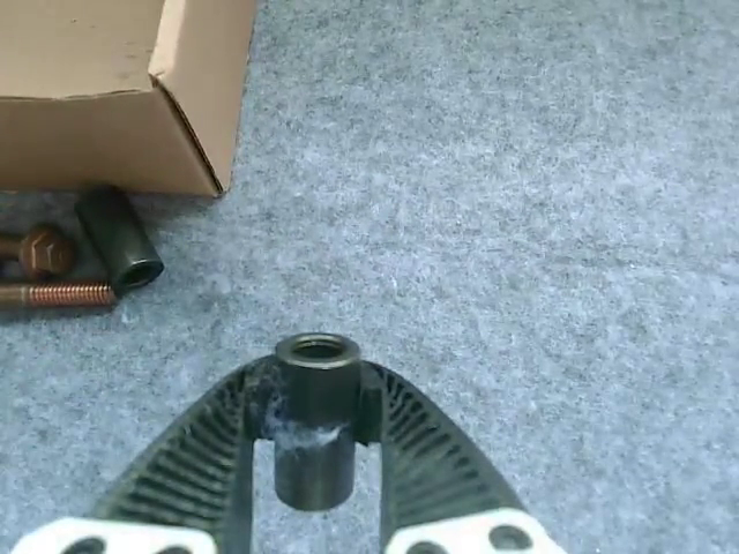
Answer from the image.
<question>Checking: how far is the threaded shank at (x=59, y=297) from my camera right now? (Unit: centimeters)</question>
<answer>18.2 centimeters.</answer>
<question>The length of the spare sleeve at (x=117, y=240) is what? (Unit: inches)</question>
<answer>1.5 inches.</answer>
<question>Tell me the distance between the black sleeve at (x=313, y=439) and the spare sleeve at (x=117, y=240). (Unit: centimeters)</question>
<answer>11.4 centimeters.</answer>
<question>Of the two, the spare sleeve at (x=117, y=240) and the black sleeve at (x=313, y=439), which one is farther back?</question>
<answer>The spare sleeve.</answer>
